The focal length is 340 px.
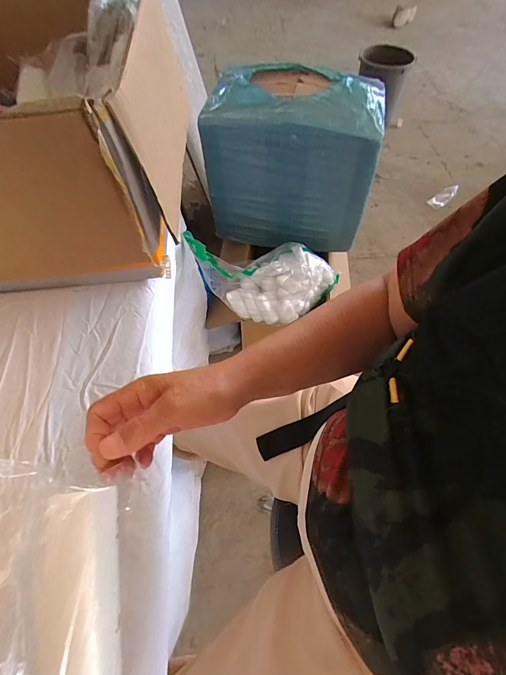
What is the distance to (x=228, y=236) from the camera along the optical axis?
1.056 m

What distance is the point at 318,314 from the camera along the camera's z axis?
329mm

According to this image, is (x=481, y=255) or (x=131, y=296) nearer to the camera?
(x=481, y=255)

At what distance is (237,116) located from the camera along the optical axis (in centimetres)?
78.4

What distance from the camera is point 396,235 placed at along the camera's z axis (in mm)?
1468

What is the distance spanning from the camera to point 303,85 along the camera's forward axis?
2.756 feet

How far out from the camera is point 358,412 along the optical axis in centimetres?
26.4

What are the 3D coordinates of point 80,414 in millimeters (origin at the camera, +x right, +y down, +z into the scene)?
(-187, 84, 369)

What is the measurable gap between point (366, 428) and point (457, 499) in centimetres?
7.2

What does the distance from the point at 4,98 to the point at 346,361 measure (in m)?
0.658

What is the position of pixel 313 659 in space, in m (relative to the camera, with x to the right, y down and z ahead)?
(0.059, 0.319, 0.336)

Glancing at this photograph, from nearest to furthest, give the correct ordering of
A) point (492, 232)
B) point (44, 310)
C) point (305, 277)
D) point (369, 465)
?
point (492, 232) → point (369, 465) → point (44, 310) → point (305, 277)

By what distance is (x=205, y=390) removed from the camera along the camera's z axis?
0.881ft

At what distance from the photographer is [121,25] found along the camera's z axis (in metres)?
0.378

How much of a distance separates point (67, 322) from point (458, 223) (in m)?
0.421

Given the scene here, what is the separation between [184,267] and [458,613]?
2.388 feet

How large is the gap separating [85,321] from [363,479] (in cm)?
36.4

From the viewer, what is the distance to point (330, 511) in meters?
0.320

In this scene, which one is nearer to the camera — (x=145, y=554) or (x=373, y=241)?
(x=145, y=554)

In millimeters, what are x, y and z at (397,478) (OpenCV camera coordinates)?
(91, 89, 214)

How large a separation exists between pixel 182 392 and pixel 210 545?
29.17 inches

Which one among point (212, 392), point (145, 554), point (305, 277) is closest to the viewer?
point (212, 392)

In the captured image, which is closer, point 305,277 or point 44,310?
point 44,310
